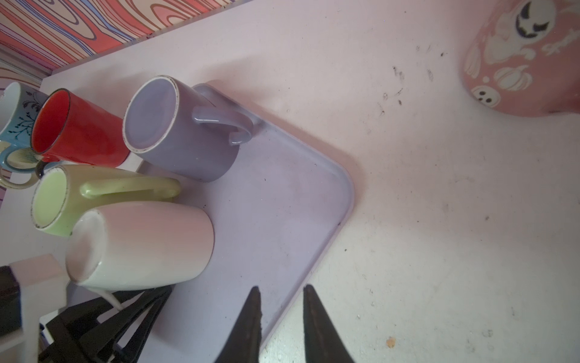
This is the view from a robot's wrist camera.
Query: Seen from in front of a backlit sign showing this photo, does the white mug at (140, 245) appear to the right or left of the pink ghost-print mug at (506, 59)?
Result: left
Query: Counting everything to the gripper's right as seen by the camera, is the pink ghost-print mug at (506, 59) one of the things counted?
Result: yes
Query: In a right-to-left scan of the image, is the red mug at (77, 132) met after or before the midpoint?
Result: after
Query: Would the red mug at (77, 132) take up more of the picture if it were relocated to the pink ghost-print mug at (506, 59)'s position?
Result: yes
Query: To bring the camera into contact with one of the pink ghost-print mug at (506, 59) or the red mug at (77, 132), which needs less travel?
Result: the pink ghost-print mug
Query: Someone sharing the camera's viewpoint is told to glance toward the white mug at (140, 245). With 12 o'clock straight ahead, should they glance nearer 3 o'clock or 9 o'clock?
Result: 9 o'clock
